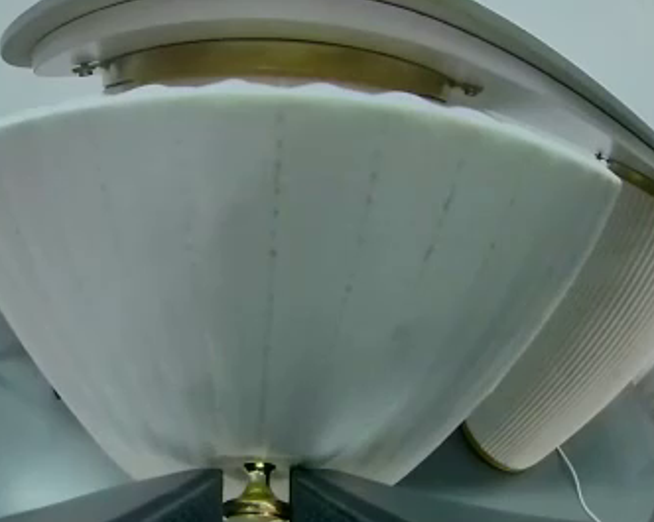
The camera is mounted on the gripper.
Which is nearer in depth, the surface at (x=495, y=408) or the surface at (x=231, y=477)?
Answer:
the surface at (x=231, y=477)
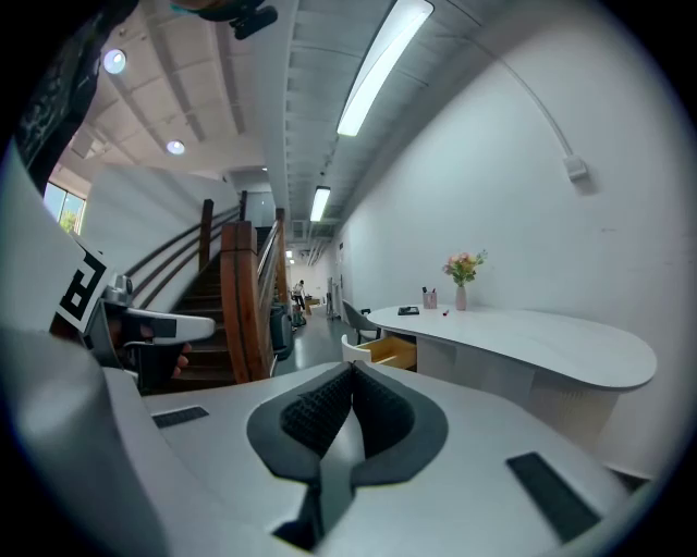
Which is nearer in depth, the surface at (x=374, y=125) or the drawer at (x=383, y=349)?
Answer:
the drawer at (x=383, y=349)
